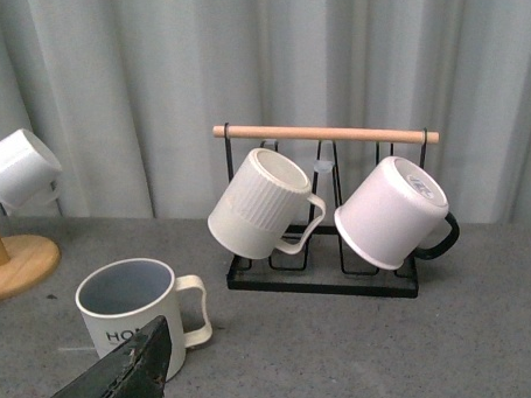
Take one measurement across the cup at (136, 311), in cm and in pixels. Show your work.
Real span ≈ 13.2 cm
Edge pixels: (77, 292), (210, 336)
Apparent span = √((210 − 77)² + (336 − 292)²) = 140 px
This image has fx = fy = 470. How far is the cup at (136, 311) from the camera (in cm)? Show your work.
Depth = focal length × real span / apparent span = 470 × 13.2 / 140 = 44.3 cm
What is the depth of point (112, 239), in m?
0.65
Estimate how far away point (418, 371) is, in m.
0.45
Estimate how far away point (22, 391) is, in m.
0.42
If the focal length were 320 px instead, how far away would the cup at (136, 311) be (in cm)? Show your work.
Depth = focal length × real span / apparent span = 320 × 13.2 / 140 = 30.2 cm
